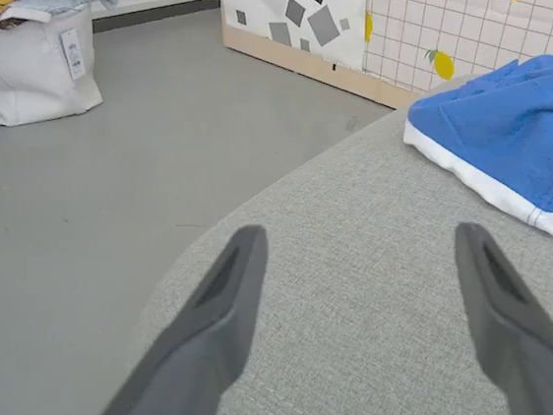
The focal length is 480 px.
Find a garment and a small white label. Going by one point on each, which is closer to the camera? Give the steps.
Garment: at (551, 128), depth ≈ 31.5 cm
Small white label: at (70, 39), depth ≈ 108.8 cm
Comparison: 31.5 < 108.8
Closer to the camera: garment
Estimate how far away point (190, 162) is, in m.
1.06
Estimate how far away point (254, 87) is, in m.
1.38
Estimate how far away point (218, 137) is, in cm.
115.3
